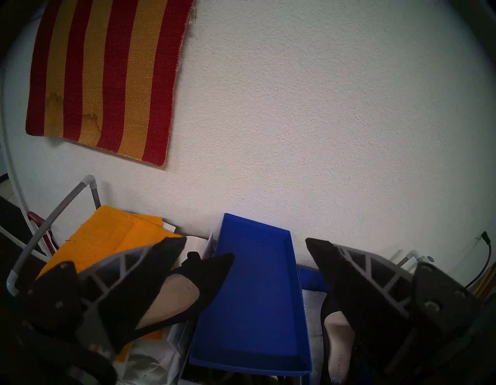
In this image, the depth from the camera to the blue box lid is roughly 11.5 inches.
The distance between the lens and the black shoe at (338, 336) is 11.7 inches.
